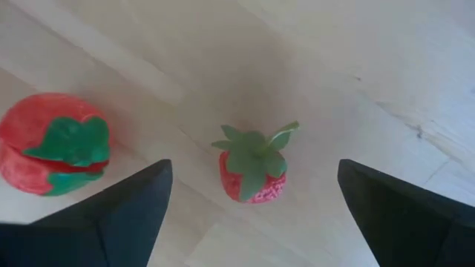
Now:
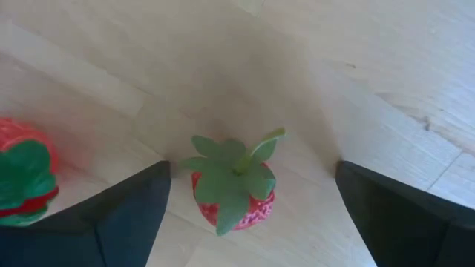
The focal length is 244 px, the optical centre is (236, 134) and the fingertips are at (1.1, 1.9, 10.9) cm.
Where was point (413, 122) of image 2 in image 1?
[408, 130]
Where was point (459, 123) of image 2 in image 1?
[447, 133]
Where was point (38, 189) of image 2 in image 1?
[99, 156]
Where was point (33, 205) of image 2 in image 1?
[95, 167]
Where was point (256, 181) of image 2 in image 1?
[272, 164]
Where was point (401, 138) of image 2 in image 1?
[397, 142]
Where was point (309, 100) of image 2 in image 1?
[321, 104]
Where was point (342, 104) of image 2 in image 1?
[347, 109]
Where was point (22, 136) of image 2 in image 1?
[93, 113]
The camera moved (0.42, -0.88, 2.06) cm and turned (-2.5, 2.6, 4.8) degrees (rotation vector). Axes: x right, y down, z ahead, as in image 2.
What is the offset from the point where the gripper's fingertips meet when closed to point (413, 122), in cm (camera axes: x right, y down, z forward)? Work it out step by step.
Match in image 1: (408, 130)
Lens distortion: small
Corrected for the turn = (408, 130) rotated by (2.5, -2.6, -4.8) degrees = (391, 106)
Disparity in x = 391 - 413 = -22 px
Pixels from centre = 391 - 236 = 155 px
Depth = (focal length * move right - pixels from centre * move ahead) / disparity = (244 * 0.42 - 155 * 2.06) / (-22) = (102.48 - 319.3) / (-22) = -216.82 / (-22) = 9.9 cm
Right of the camera = (x - centre x) * depth / focal length = (413 - 236) * 9.9 / 244 = 7.2 cm
Down from the camera = (y - centre y) * depth / focal length = (122 - 134) * 9.9 / 244 = -0.5 cm
From the fingertips = (right, down, depth) - fingertips = (7.2, -0.5, 9.9) - (1.1, 1.9, 10.9) = (6.1, -2.4, -1.0) cm
Between the fingers? no
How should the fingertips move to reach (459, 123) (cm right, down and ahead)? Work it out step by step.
Match in image 1: (447, 133)
Lens distortion: small
Corrected for the turn = (447, 133) rotated by (2.5, -2.6, -4.8) degrees = (428, 106)
Disparity in x = 428 - 459 = -31 px
Pixels from centre = 428 - 236 = 192 px
Depth = (focal length * move right - pixels from centre * move ahead) / disparity = (244 * 0.42 - 192 * 2.06) / (-31) = (102.48 - 395.52) / (-31) = -293.04 / (-31) = 9.5 cm
Right of the camera = (x - centre x) * depth / focal length = (459 - 236) * 9.5 / 244 = 8.7 cm
Down from the camera = (y - centre y) * depth / focal length = (123 - 134) * 9.5 / 244 = -0.4 cm
From the fingertips = (right, down, depth) - fingertips = (8.7, -0.4, 9.5) - (1.1, 1.9, 10.9) = (7.6, -2.3, -1.4) cm
Between the fingers? no
